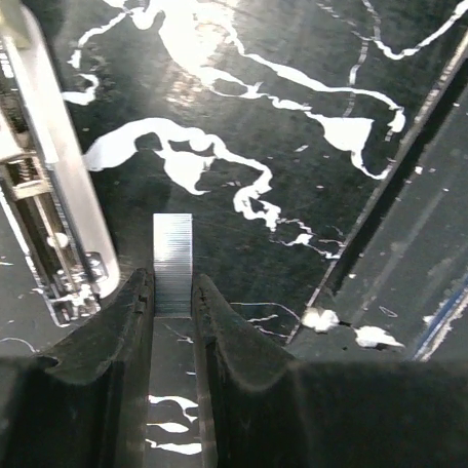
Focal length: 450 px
| the grey ribbed staple strip camera distance | 0.142 m |
| the grey ribbed staple strip len | 0.033 m |
| width (the grey ribbed staple strip) | 0.012 m |
